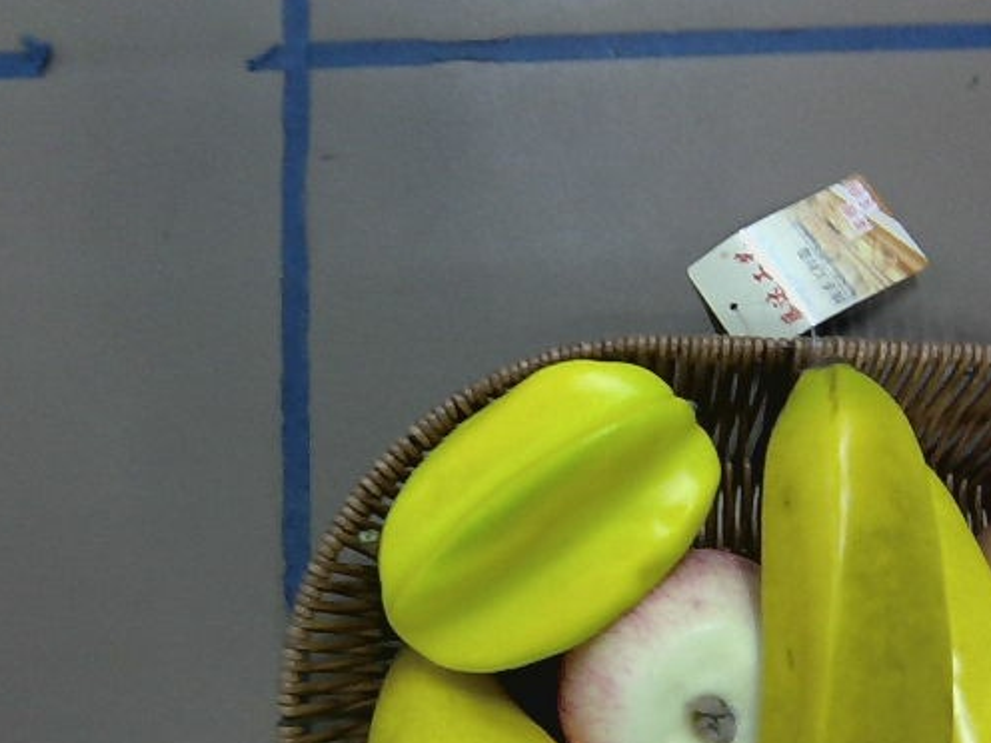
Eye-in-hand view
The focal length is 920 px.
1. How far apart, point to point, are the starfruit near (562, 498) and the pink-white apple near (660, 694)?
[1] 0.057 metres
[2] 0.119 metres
[1] 0.057 metres
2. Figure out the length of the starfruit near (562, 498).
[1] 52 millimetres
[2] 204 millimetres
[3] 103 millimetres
[3] 103 millimetres
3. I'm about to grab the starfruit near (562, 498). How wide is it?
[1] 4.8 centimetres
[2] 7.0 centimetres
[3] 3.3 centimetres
[2] 7.0 centimetres
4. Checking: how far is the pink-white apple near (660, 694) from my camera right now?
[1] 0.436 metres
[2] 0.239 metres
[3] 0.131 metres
[2] 0.239 metres
